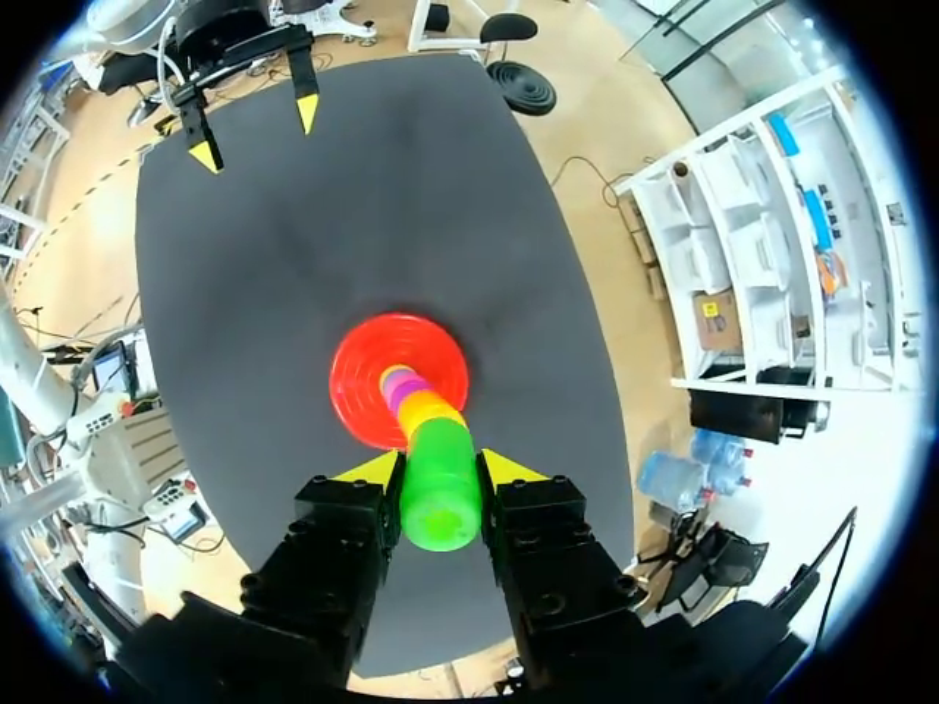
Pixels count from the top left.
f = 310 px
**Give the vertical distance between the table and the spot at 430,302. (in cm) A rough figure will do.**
Its height is 0 centimeters.

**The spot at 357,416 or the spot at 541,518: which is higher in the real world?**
It's the spot at 541,518.

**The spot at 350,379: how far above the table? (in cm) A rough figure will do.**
Its height is 2 centimeters.

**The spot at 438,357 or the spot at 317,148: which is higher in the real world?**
The spot at 438,357 is higher.

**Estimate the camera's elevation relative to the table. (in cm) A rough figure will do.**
The camera is at 39 centimeters.

